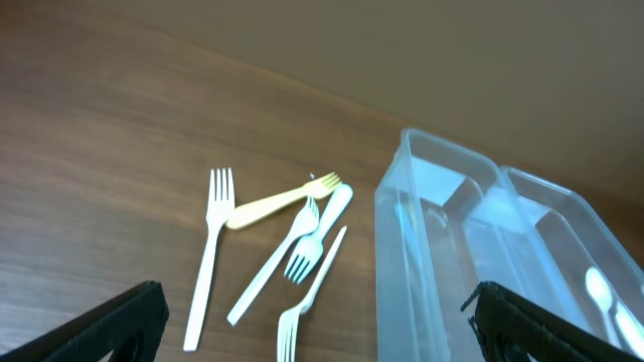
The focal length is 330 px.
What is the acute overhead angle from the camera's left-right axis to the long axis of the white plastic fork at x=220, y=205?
about 82 degrees

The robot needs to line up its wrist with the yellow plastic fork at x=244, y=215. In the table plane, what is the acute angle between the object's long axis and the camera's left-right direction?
about 44 degrees

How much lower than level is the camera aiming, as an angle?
about 39 degrees

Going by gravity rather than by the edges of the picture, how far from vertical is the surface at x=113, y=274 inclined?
about 90 degrees

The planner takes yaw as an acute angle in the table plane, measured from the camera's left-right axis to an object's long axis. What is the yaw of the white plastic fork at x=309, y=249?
about 66 degrees

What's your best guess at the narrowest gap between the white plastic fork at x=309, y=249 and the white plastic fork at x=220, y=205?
about 6.1 cm

